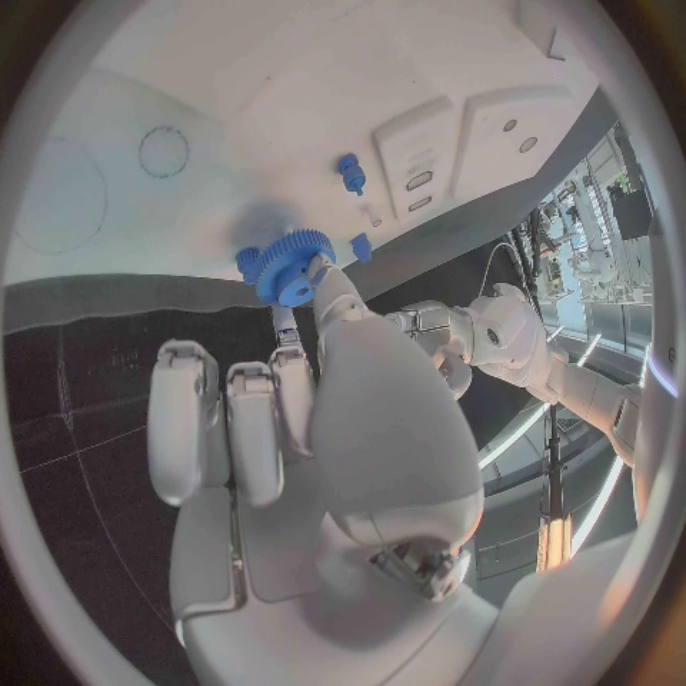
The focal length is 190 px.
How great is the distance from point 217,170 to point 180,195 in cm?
2.4

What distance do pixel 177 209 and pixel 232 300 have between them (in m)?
0.166

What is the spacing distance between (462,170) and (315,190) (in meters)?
0.134

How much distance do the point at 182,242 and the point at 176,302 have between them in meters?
0.094

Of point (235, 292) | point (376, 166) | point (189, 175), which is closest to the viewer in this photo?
point (189, 175)

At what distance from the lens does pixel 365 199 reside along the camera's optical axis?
0.489ft

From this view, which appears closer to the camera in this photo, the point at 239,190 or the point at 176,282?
the point at 239,190

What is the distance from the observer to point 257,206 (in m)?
0.111

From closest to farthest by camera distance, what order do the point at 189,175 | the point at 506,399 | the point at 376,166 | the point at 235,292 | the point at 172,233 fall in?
the point at 189,175
the point at 172,233
the point at 376,166
the point at 235,292
the point at 506,399

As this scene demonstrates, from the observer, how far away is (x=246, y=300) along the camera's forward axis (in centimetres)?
25.8

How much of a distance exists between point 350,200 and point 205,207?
11.2 cm

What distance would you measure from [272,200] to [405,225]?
0.176 metres

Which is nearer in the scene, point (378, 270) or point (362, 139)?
point (362, 139)

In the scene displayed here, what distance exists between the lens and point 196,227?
0.323 feet

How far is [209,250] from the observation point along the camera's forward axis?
125mm

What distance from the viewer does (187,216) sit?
0.284 ft

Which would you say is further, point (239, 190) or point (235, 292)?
point (235, 292)

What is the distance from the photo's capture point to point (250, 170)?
0.276 feet

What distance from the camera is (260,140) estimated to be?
7.0 centimetres

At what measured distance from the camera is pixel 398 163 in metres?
0.109

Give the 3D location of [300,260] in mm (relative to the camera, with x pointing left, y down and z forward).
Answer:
(23, -43, 120)

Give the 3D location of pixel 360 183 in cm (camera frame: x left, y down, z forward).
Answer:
(-1.6, -8.2, 10.7)

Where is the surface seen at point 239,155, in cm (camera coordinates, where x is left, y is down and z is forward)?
(4.9, -7.6, 7.2)
